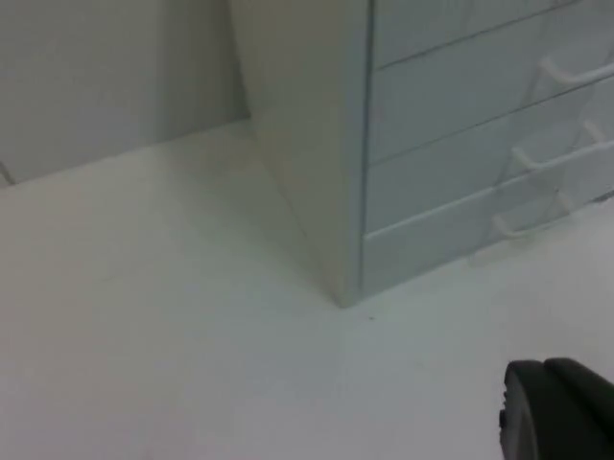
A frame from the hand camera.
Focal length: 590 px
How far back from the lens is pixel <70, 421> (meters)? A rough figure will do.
Estimated at 0.48 meters.

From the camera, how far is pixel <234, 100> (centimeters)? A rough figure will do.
Its depth is about 68 centimeters.

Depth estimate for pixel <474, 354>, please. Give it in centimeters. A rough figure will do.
I'd say 50 centimeters.

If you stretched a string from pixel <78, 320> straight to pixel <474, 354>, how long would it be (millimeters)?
approx 354 millimeters

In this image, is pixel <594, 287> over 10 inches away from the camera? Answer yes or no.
yes

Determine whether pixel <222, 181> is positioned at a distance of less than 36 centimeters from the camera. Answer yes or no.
no

